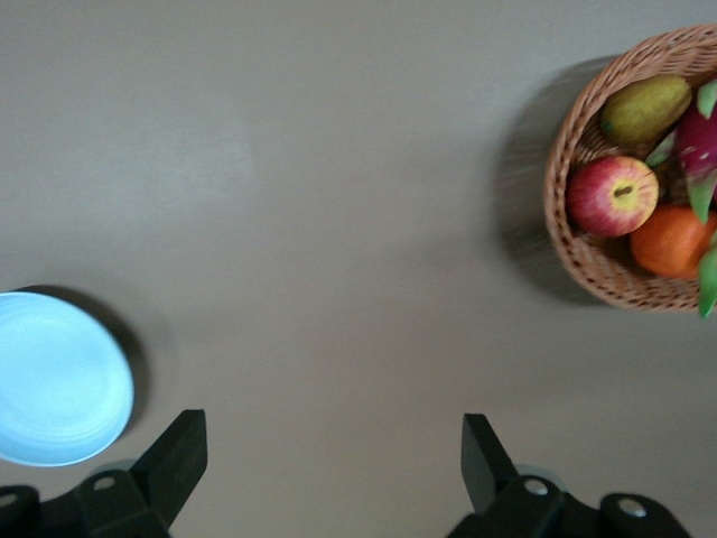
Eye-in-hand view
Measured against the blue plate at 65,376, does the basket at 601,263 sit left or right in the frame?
Right.
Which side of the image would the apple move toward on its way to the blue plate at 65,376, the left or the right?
Left.
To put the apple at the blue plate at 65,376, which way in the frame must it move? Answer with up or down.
Down.
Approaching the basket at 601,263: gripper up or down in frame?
Up.
